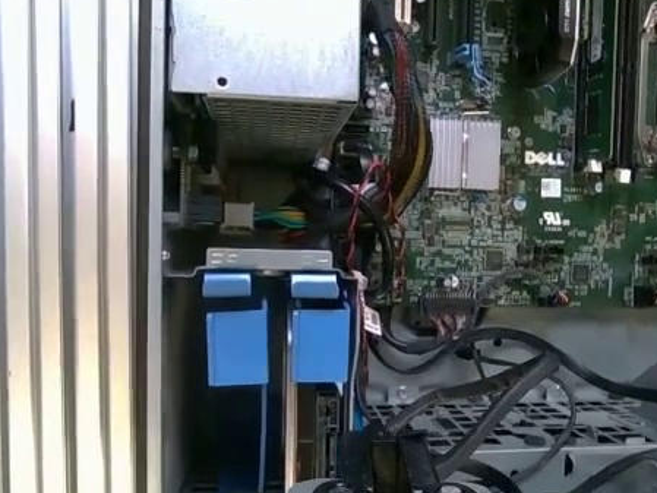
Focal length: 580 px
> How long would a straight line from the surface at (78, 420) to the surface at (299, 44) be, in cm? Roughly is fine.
Roughly 26 centimeters.
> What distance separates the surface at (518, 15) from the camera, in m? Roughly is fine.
Roughly 0.35 meters.
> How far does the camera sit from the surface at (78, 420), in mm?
Roughly 341 millimeters.
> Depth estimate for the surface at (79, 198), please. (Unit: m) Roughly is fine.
Roughly 0.34 meters.
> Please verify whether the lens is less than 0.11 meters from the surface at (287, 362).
No.
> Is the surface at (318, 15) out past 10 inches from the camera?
No.
